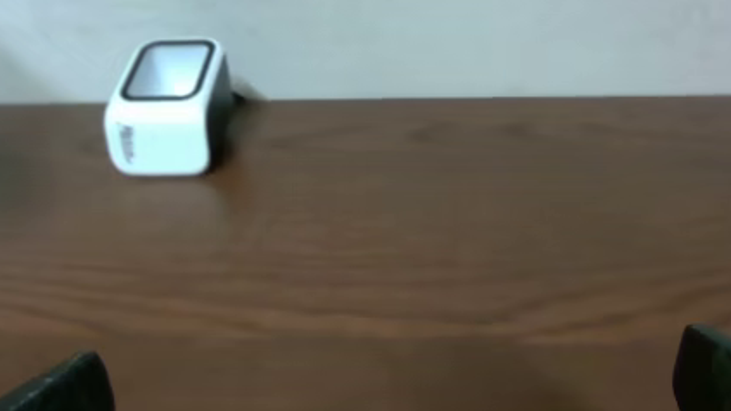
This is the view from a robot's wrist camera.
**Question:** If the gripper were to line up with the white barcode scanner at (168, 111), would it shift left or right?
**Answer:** left

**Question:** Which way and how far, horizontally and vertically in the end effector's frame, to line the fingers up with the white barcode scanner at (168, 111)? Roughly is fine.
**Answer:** left 17 centimetres / down 7 centimetres

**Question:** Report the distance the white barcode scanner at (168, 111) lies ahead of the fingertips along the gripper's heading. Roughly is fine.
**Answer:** 37 centimetres

